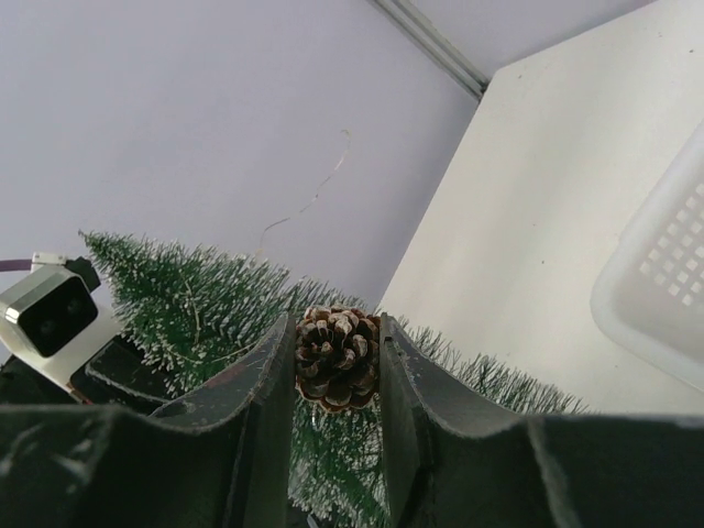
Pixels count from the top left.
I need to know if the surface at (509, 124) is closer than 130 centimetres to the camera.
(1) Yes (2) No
(1) Yes
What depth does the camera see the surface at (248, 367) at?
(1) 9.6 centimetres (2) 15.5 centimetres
(1) 9.6 centimetres
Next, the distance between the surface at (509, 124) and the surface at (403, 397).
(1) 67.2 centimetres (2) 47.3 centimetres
(1) 67.2 centimetres
